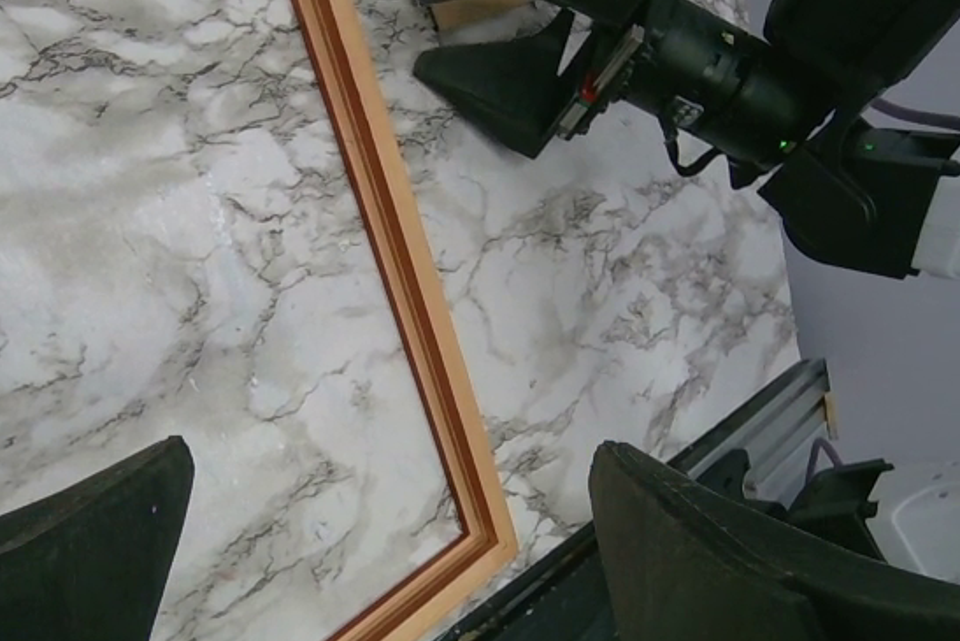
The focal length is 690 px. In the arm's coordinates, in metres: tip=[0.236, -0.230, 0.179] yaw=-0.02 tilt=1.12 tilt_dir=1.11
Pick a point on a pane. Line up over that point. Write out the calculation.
Pane: at (114, 259)
Spot straight below the gripper: (135, 446)
Offset right in the picture ≈ -0.010 m
Offset up in the picture ≈ 0.074 m
Picture right, in the arm's axes = (cos(yaw), sin(yaw)) = (cos(-0.02), sin(-0.02)) = (1.000, -0.020)
Picture up, in the arm's axes = (-sin(yaw), cos(yaw)) = (0.020, 1.000)
Move = offset right × picture right + offset up × picture up = -0.010 × (1.000, -0.020) + 0.074 × (0.020, 1.000) = (-0.009, 0.074) m
New position = tip + move = (0.236, -0.230) + (-0.009, 0.074) = (0.227, -0.156) m
Distance to move = √((-0.009)² + 0.074²) = 0.075 m
Already lined up (within 0.02 m)? 0.075 ≥ 0.02, so no
